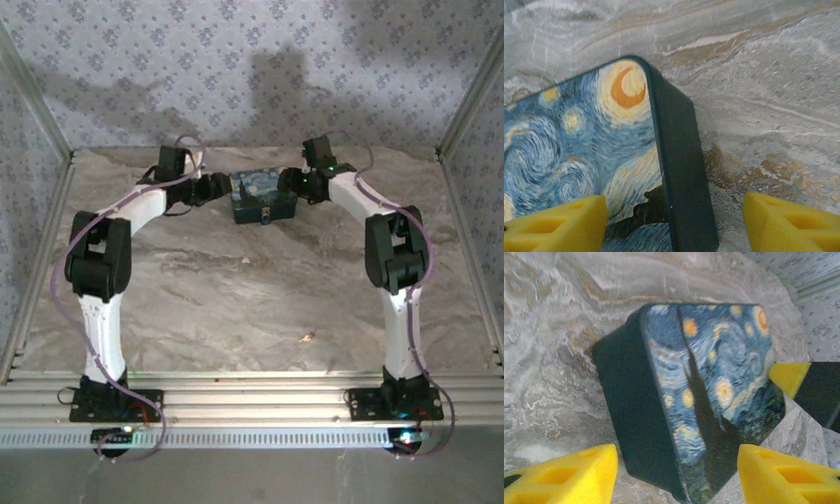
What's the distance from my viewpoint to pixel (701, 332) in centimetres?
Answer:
14.5 cm
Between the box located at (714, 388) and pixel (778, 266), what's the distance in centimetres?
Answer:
47.5 cm
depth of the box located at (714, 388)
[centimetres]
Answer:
14.8 cm
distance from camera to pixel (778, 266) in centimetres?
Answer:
47.6 cm
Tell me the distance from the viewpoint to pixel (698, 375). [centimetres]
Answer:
13.9 cm
